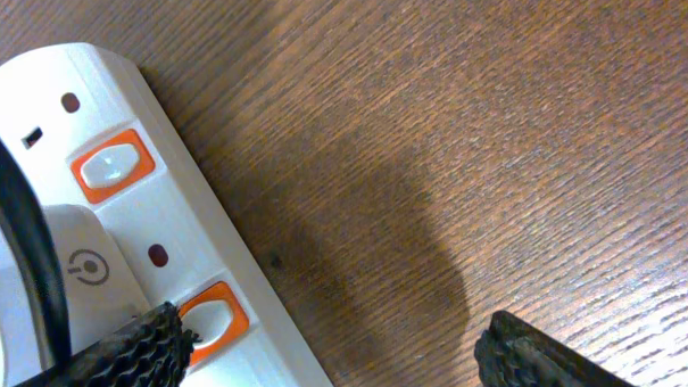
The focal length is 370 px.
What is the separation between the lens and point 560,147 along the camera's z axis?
105 millimetres

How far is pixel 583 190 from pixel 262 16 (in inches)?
4.50

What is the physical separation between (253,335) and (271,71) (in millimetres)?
84

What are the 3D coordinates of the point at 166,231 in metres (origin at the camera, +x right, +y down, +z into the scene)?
(-0.052, 0.011, 0.107)

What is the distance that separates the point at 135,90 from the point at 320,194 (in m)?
0.072

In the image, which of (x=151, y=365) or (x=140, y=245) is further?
(x=140, y=245)

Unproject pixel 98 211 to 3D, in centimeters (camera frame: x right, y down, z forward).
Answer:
(-7.3, 0.5, 10.7)

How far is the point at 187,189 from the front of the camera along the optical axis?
0.113 meters

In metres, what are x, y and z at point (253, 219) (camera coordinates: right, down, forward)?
(-0.031, 0.009, 0.126)

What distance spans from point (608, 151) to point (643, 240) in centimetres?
2.6

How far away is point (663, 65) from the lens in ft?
0.327

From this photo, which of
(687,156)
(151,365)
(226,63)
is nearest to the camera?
(151,365)

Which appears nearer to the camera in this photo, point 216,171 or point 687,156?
point 687,156

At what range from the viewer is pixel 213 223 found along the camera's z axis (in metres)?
0.114

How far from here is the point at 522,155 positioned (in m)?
0.107

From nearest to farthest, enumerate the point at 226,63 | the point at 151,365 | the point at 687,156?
the point at 151,365
the point at 687,156
the point at 226,63

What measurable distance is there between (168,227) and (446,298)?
85 millimetres

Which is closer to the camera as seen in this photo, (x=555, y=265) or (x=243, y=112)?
(x=555, y=265)

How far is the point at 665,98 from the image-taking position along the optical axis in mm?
100

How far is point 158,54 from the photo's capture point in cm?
13.4

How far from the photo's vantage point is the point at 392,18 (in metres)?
0.115

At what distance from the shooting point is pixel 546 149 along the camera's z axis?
0.106 meters

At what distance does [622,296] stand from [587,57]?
0.219 feet
